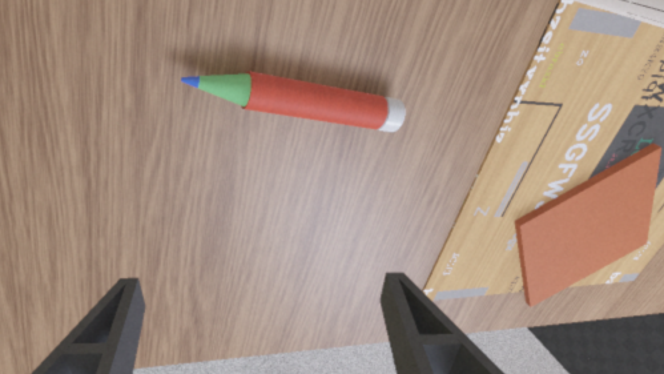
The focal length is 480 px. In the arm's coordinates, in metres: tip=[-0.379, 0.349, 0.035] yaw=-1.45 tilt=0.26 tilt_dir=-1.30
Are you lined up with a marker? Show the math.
Marker: at (304, 100)
Going straight down, the gripper lands at: (188, 96)
Gap right in the image ≈ 0.044 m
Gap up in the image ≈ -0.001 m
Image right, in the arm's axes = (cos(yaw), sin(yaw)) = (cos(-1.45), sin(-1.45)) = (0.121, -0.993)
Image up, in the arm's axes = (-sin(yaw), cos(yaw)) = (0.993, 0.121)
Move = gap right × image right + gap up × image up = 0.044 × (0.121, -0.993) + (-0.001) × (0.993, 0.121) = (0.004, -0.044) m
Target = tip + move = (-0.379, 0.349) + (0.004, -0.044) = (-0.375, 0.305) m
Length of the move = √(0.004² + (-0.044)²) = 0.044 m
Lined up (within 0.02 m)? 0.044 ≥ 0.02, so no
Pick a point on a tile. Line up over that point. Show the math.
Tile: at (587, 226)
Going straight down, the gripper lands at: (188, 96)
Gap right in the image ≈ 0.250 m
Gap up in the image ≈ -0.116 m
Image right, in the arm's axes = (cos(yaw), sin(yaw)) = (cos(-1.45), sin(-1.45)) = (0.121, -0.993)
Image up, in the arm's axes = (-sin(yaw), cos(yaw)) = (0.993, 0.121)
Move = gap right × image right + gap up × image up = 0.250 × (0.121, -0.993) + (-0.116) × (0.993, 0.121) = (-0.085, -0.262) m
Target = tip + move = (-0.379, 0.349) + (-0.085, -0.262) = (-0.464, 0.087) m
Length of the move = √((-0.085)² + (-0.262)²) = 0.275 m
Lined up before moving (within 0.02 m)? 0.275 ≥ 0.02, so no
